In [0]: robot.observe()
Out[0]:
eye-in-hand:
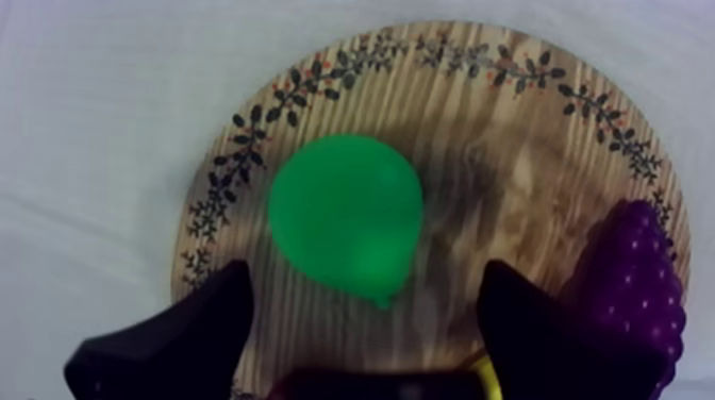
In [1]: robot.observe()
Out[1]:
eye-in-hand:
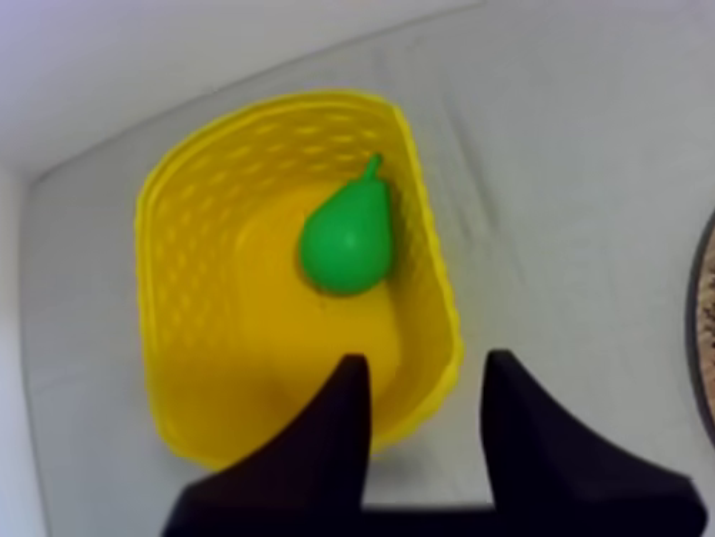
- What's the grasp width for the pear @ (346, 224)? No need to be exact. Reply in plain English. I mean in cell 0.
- Approximately 7 centimeters.
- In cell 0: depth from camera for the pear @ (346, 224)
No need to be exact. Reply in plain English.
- It's about 16 centimeters away.
